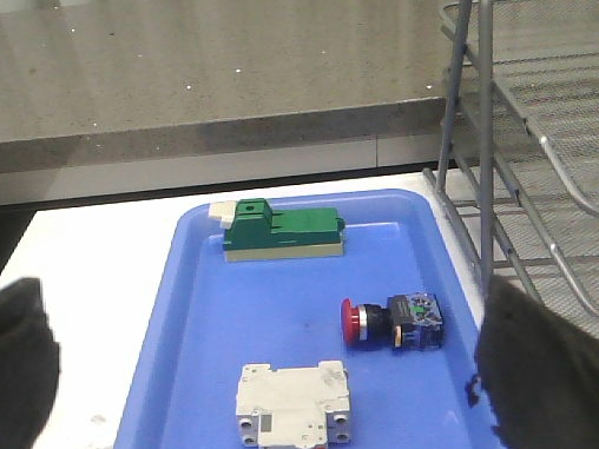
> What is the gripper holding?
The gripper isn't holding anything.
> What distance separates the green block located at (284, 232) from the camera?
0.560 m.
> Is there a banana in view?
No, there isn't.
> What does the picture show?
A blue tray on a white surface holds a green part, a red push button with a black body and a whitish block-like part, with a metal wire rack to the right and dark blurry gripper fingers at the edges.
